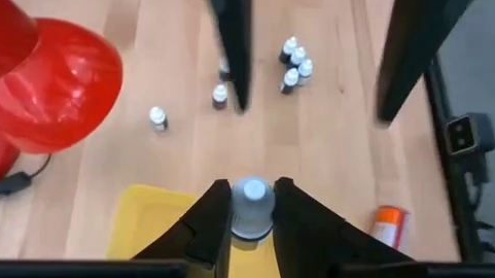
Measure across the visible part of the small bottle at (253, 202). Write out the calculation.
Real size ~ 2.1 cm
Opposite edges: (252, 242), (254, 177)
Size in the image = sqrt((254 - 252)**2 + (242 - 177)**2) = 65 px
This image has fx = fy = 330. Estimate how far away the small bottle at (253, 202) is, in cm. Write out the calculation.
Depth = focal length * real size / size in the image = 330 * 2.1 / 65 = 10.7 cm
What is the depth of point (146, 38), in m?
0.486
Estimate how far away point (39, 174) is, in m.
0.411
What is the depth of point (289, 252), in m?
0.081
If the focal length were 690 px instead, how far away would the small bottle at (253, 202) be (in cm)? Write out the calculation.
Depth = focal length * real size / size in the image = 690 * 2.1 / 65 = 22.3 cm
